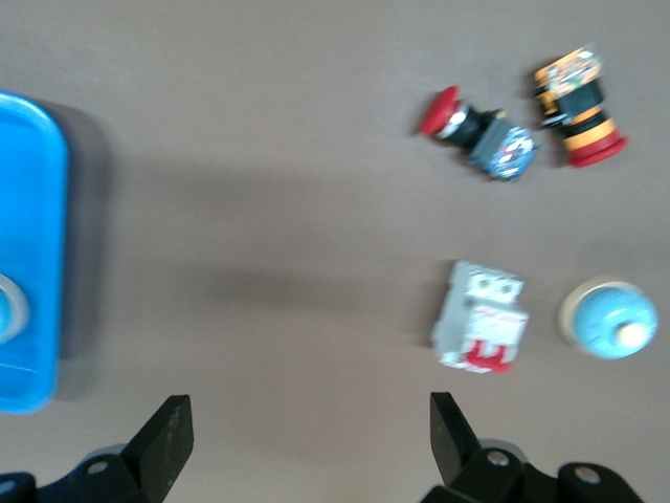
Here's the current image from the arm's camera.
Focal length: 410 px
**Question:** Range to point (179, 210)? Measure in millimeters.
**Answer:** Maybe 329 mm.

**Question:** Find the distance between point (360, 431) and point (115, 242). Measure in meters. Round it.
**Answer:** Roughly 0.27 m.

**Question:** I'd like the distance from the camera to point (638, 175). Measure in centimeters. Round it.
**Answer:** Approximately 31 cm.

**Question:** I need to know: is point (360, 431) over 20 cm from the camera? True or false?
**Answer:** True

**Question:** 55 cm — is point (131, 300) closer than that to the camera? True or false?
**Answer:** True

